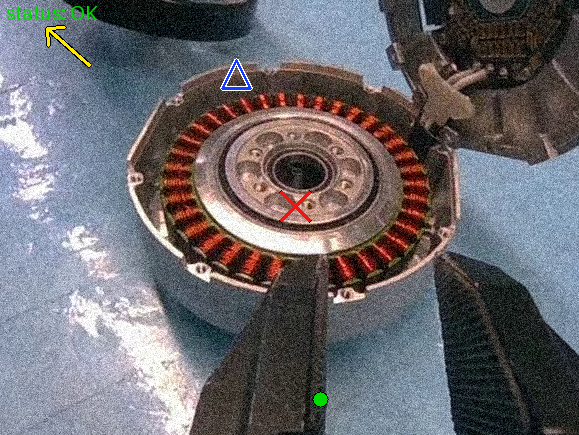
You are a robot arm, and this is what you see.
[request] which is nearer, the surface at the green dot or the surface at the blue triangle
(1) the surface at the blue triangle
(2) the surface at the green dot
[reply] 2
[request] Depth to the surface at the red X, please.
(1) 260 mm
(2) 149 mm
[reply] 2
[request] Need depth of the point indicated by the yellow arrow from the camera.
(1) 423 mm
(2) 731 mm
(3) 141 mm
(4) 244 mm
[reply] 4
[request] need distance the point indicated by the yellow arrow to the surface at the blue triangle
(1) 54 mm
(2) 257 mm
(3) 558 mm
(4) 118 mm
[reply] 4
